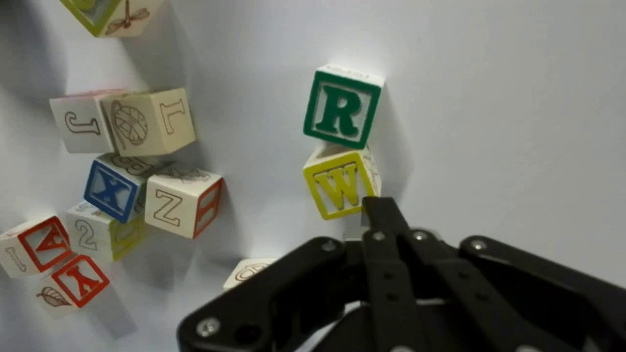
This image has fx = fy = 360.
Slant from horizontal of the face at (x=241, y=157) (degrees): 0
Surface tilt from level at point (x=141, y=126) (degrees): 3
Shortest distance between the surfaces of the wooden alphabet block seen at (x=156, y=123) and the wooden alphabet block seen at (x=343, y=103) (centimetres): 7.6
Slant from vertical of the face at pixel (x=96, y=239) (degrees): 89
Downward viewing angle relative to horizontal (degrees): 65
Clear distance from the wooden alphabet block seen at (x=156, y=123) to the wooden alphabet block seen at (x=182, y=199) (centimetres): 1.2
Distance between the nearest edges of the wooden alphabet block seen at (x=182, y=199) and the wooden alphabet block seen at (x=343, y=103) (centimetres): 7.0
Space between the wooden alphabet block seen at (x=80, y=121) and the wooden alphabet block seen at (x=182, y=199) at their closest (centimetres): 2.4
